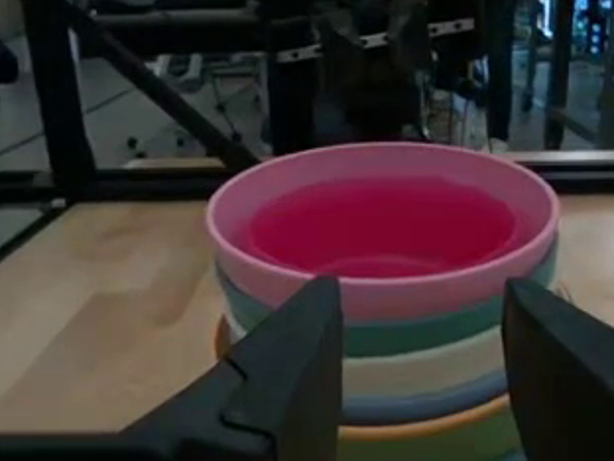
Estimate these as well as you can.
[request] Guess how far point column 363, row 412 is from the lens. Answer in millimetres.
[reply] 234 mm
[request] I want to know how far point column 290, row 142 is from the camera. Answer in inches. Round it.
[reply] 41 in
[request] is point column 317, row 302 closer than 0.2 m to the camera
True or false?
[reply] True
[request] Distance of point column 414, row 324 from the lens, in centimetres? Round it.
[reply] 21 cm
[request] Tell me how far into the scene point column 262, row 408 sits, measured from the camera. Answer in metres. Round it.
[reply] 0.07 m
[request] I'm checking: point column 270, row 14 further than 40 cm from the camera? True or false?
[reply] True
